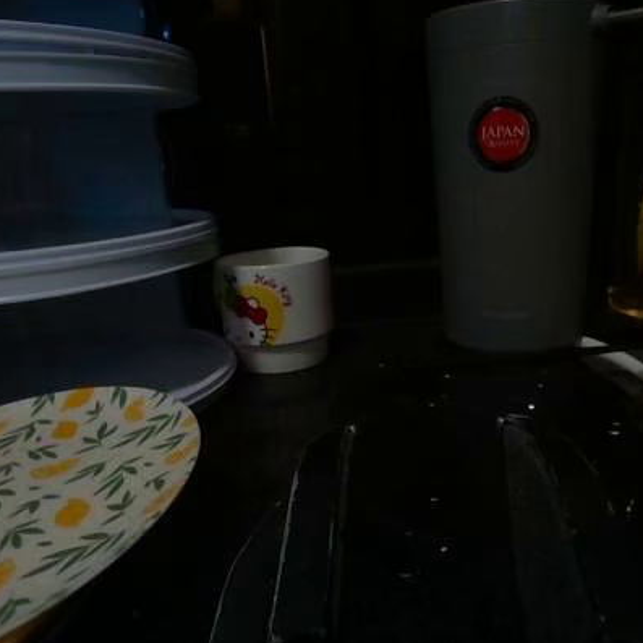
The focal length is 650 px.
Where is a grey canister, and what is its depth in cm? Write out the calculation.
Location: (514, 62)
Edge pixels: (436, 174), (590, 174)
Size in pixels = 590 - 436 = 154 px
Real size ~ 10.7 cm
Depth = focal length * real size / size in pixels = 650 * 10.7 / 154 = 45.2 cm
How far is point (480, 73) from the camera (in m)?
0.427
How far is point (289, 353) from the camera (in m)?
0.474
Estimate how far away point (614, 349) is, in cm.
50.4
